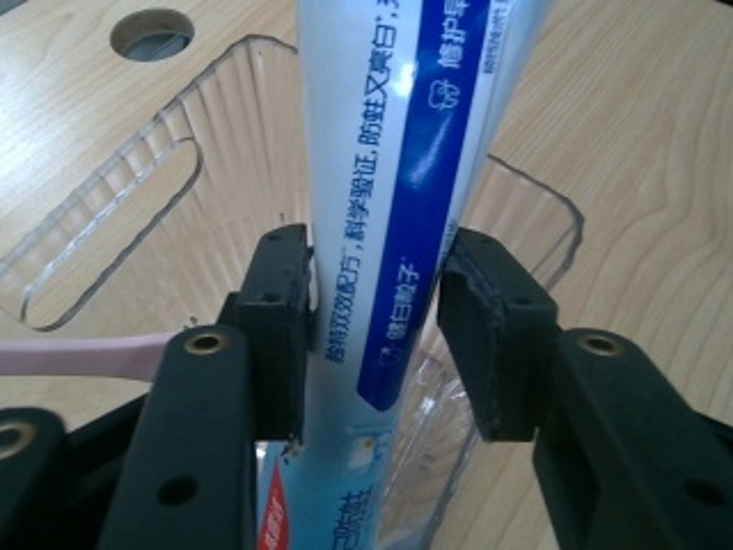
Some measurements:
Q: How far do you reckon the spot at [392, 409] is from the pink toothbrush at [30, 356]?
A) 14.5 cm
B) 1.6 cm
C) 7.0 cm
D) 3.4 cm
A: C) 7.0 cm
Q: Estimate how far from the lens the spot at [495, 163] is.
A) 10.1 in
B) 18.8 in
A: A) 10.1 in
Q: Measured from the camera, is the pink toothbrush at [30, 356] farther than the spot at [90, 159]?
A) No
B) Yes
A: A) No
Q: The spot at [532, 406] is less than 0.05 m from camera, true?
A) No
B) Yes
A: A) No
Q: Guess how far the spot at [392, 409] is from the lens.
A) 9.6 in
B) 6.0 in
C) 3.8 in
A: C) 3.8 in
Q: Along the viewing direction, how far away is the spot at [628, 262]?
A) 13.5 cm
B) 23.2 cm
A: B) 23.2 cm
